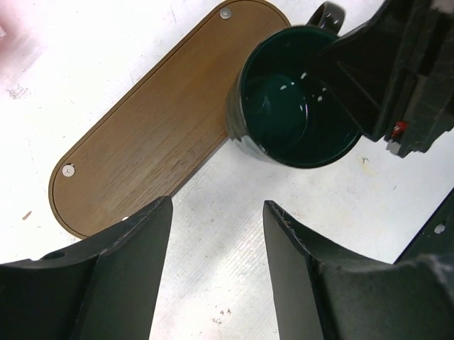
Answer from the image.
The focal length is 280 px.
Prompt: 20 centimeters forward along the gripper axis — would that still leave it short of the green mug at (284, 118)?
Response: No.

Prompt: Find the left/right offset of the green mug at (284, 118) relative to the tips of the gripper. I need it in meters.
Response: right: 0.055

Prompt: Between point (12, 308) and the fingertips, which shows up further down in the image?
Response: Point (12, 308).

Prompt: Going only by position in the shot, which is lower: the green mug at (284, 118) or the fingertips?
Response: The fingertips.

